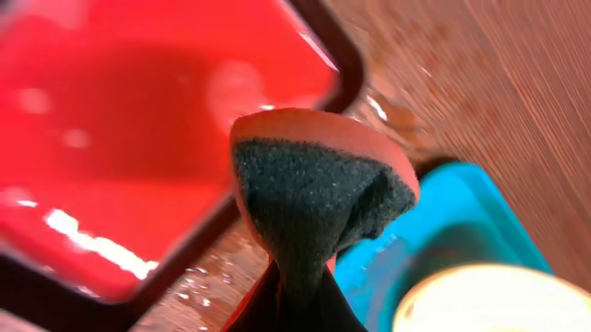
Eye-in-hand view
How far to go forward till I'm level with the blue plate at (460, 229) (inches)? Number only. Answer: 6.8
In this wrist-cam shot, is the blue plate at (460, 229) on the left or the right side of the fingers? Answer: right
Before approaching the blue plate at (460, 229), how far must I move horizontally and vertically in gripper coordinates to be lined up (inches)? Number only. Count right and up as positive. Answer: 6.5, -4.6
